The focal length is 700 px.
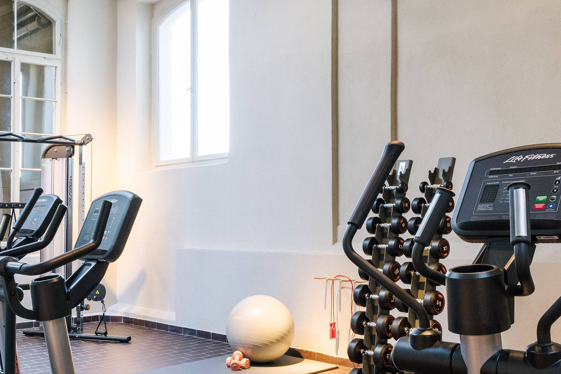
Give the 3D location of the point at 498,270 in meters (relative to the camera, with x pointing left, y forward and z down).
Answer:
(-0.44, 1.52, 0.18)

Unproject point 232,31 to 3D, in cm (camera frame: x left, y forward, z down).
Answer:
(52, 736, -158)

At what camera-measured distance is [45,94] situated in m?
8.21

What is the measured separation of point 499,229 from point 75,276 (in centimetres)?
152

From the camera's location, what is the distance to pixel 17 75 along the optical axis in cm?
796

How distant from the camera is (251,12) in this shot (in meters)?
7.17

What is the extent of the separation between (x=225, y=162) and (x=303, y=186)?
1.17m

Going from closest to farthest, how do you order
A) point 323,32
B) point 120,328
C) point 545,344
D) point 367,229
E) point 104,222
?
point 545,344
point 104,222
point 367,229
point 323,32
point 120,328

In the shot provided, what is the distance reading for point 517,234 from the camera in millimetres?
1524

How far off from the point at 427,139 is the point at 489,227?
419 centimetres

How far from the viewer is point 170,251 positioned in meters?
7.96

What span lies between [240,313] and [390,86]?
7.36ft

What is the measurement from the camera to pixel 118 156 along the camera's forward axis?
8.79 metres

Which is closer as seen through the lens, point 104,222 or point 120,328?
point 104,222

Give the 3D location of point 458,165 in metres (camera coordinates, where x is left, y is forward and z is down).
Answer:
(-1.30, 5.58, -0.15)

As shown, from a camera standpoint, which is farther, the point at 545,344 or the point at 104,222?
the point at 104,222

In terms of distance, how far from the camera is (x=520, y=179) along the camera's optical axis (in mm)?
1666

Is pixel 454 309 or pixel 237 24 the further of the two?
pixel 237 24

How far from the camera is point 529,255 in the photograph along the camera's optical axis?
1.51 m

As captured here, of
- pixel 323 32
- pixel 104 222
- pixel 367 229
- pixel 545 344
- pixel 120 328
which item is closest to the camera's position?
pixel 545 344

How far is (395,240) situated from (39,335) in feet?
14.4

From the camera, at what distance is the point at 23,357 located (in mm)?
6061

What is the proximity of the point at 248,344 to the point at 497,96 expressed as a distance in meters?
2.69
